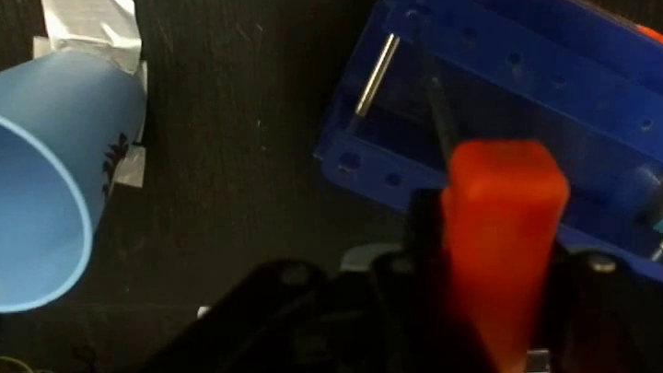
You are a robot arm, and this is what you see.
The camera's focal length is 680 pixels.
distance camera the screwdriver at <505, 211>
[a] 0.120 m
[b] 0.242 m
[a]
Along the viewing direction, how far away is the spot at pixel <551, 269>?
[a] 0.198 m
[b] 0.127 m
[b]
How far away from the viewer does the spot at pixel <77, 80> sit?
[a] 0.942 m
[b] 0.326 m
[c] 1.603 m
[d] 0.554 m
[b]
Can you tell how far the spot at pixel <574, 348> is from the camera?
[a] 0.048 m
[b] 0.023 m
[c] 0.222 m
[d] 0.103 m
[d]
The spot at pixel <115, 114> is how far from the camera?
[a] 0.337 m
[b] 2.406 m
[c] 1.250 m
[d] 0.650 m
[a]
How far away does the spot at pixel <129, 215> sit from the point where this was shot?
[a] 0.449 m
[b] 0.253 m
[a]
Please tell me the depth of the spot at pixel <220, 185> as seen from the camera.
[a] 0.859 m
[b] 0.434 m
[b]
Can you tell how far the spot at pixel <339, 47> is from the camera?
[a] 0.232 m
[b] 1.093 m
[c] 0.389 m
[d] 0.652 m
[c]
